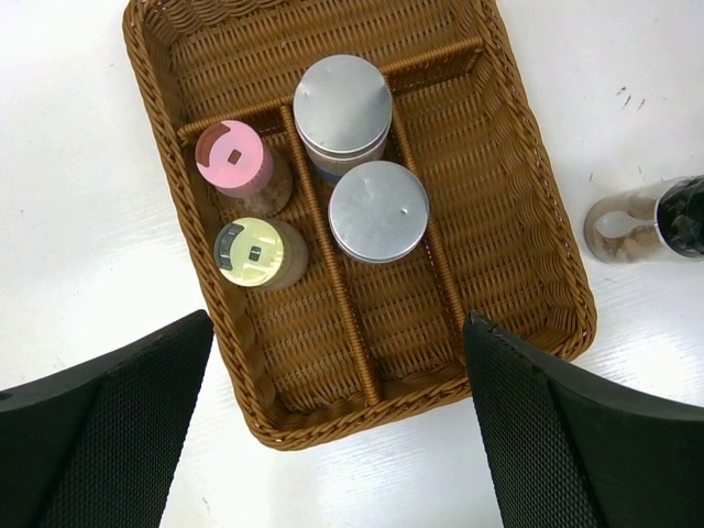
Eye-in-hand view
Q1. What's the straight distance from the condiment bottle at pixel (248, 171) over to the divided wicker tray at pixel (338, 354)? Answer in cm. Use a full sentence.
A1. As the crow flies, the condiment bottle at pixel (248, 171) to the divided wicker tray at pixel (338, 354) is 19 centimeters.

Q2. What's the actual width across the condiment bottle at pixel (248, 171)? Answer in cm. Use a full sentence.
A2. Measured across, the condiment bottle at pixel (248, 171) comes to 4 centimeters.

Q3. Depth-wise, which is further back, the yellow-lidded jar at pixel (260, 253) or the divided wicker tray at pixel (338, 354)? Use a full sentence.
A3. Given the yellow-lidded jar at pixel (260, 253) and the divided wicker tray at pixel (338, 354), the farther one from the lens is the divided wicker tray.

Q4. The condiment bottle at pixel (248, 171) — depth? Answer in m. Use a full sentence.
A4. The condiment bottle at pixel (248, 171) has a depth from the camera of 0.29 meters.

